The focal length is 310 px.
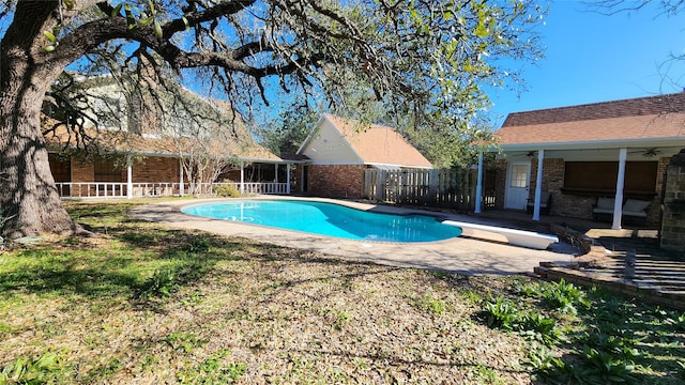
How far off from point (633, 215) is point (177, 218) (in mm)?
16364

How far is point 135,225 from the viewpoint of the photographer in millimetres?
8789

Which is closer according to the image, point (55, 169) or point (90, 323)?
point (90, 323)

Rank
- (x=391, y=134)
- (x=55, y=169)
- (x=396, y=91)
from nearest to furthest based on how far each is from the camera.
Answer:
(x=396, y=91), (x=55, y=169), (x=391, y=134)

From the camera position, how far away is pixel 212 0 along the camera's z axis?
611cm

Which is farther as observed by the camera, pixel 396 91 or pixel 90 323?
pixel 396 91

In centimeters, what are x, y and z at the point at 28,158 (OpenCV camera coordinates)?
(-575, -62, 561)

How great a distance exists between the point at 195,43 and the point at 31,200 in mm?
5099

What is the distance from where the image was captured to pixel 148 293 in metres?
3.77

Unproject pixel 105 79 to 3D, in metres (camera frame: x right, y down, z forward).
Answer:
(-10.57, -5.03, 13.68)

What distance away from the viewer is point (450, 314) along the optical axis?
364 cm

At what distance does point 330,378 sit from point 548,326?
2443 millimetres

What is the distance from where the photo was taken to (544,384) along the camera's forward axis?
2488 millimetres

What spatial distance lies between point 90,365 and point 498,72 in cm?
641

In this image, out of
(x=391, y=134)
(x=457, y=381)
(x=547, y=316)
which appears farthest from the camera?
(x=391, y=134)

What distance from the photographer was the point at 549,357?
2820 millimetres

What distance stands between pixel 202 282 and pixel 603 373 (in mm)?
4518

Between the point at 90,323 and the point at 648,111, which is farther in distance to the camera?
the point at 648,111

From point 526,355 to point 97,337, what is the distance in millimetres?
4011

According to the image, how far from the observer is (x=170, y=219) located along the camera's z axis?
1051 centimetres

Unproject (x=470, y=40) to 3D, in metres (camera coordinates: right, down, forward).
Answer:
(2.01, -2.40, 4.82)

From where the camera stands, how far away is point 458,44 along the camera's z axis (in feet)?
13.6

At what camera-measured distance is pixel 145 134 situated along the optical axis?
1816cm
